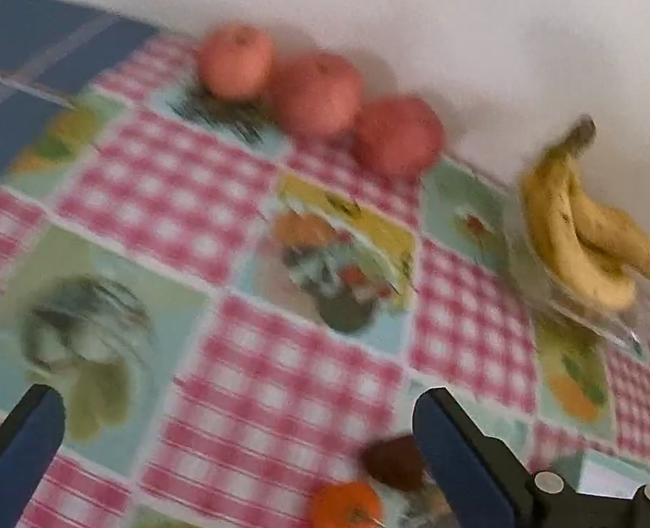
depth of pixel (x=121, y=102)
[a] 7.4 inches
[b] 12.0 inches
b
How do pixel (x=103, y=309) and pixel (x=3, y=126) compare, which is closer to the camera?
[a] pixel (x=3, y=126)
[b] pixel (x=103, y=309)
b
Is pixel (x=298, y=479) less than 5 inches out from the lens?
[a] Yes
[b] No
b
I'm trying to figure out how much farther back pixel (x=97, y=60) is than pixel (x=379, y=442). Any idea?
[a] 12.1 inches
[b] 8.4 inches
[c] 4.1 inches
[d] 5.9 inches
c
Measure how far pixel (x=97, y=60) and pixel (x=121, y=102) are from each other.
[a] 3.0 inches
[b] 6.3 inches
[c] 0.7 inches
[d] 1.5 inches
a
